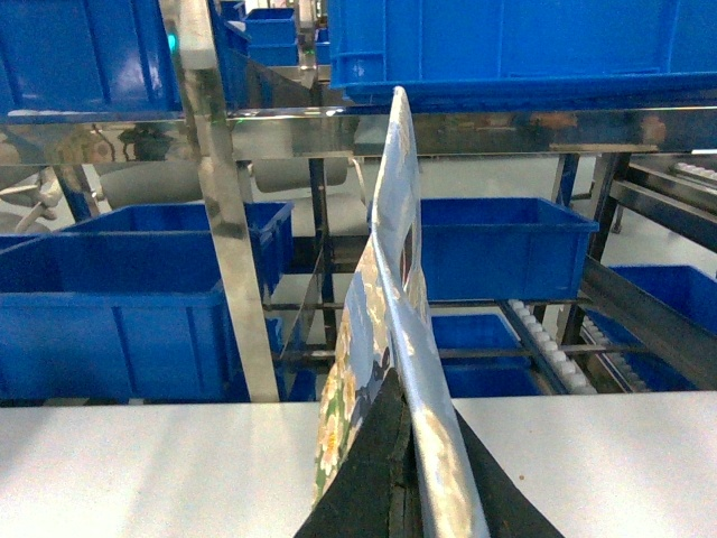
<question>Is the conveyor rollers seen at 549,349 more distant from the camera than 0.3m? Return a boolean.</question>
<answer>true</answer>
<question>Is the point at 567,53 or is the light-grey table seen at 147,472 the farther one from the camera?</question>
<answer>Farther: the light-grey table seen at 147,472</answer>
